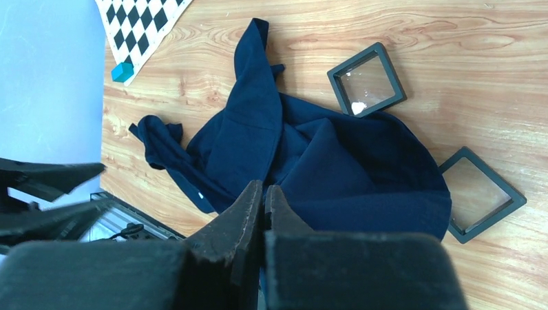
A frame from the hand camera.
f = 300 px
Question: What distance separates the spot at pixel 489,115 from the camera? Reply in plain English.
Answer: The camera is 28.3cm from the spot at pixel 489,115.

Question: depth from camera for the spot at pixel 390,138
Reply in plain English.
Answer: Its depth is about 31.8cm.

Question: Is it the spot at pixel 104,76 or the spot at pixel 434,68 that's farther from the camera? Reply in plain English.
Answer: The spot at pixel 104,76 lies farther out.

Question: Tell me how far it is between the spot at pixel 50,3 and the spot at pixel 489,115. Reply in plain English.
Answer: Roughly 87.2cm in a straight line.

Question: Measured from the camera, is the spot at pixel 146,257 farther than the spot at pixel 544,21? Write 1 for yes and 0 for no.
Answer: 0

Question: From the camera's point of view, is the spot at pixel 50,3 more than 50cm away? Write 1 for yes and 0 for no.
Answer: 1

